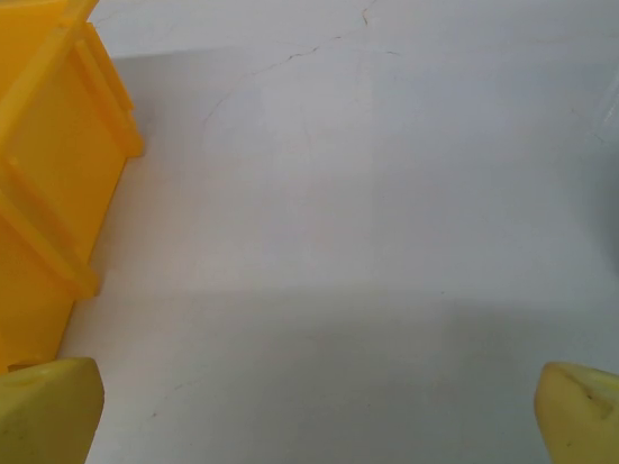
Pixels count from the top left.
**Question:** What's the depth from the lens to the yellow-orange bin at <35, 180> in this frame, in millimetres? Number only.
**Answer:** 157

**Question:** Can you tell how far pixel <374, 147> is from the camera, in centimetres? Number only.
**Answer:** 23.2

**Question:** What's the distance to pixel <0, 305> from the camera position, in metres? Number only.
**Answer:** 0.140

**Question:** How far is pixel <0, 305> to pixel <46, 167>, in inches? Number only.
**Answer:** 2.2

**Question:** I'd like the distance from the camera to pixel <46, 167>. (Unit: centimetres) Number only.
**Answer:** 16.9

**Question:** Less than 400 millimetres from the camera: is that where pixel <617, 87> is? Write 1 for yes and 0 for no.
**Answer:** 1

